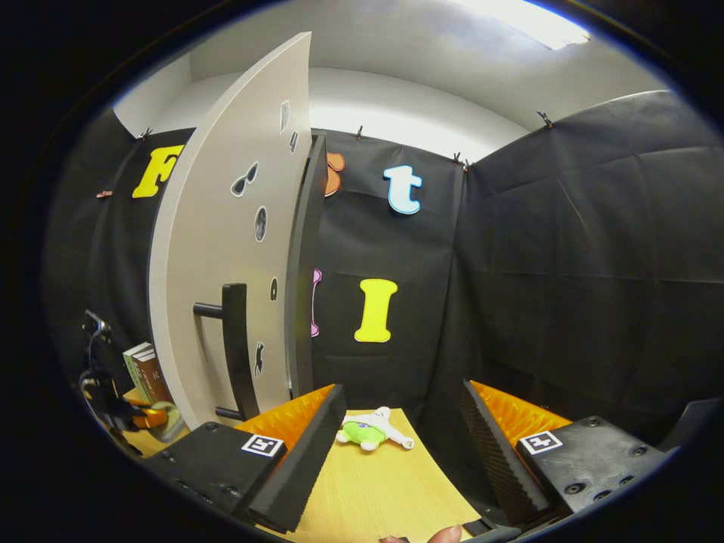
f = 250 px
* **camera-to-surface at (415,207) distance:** 1098 millimeters.
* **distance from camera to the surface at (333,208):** 1018 millimeters.
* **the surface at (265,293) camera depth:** 319 millimeters.
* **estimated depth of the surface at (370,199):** 1056 millimeters.
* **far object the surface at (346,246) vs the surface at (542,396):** The surface at (346,246).
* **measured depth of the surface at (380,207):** 1071 millimeters.
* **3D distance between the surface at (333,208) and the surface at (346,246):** 200 millimeters.
